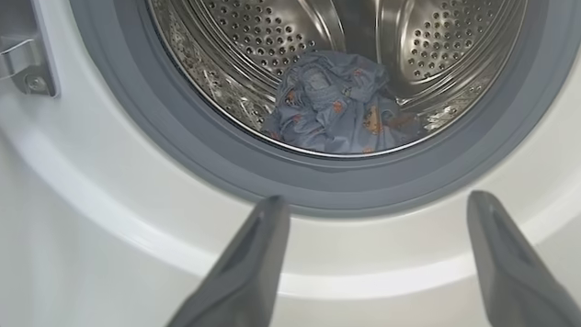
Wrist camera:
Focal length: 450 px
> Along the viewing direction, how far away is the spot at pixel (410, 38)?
About 57.7 cm.
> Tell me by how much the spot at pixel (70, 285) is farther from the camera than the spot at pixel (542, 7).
About 16.9 cm.
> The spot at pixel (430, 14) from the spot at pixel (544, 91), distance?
About 32.1 cm.
